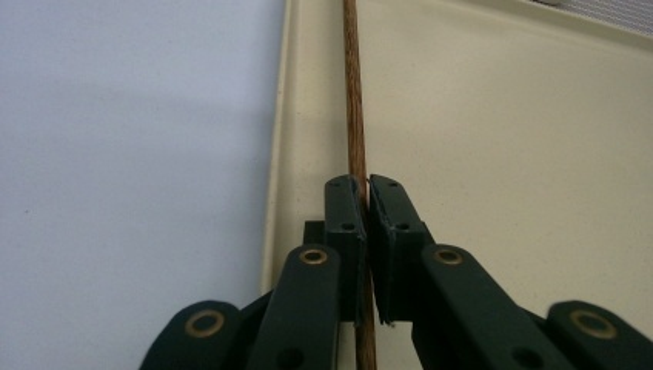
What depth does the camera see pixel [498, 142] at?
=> The camera is 16.7 centimetres from pixel [498, 142].
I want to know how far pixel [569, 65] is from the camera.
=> I'd say 22.8 centimetres.
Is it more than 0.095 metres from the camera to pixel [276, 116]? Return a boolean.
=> True
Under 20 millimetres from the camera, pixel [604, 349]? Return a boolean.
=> False
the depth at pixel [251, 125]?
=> Looks like 13.3 centimetres.
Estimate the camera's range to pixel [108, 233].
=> 9.9 centimetres or so.
